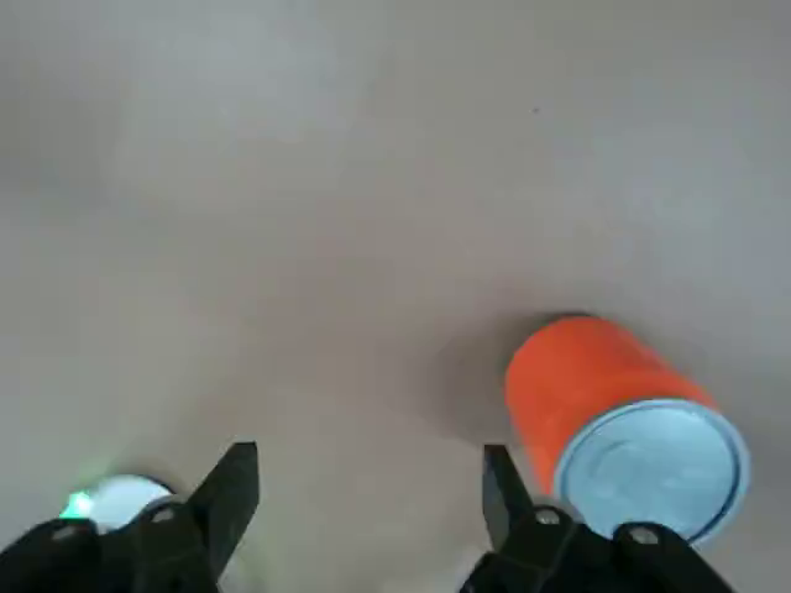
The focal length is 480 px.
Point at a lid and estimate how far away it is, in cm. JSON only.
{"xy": [665, 462], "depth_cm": 41.4}
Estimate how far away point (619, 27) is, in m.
0.489
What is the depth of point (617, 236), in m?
0.549
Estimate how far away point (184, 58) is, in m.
0.515
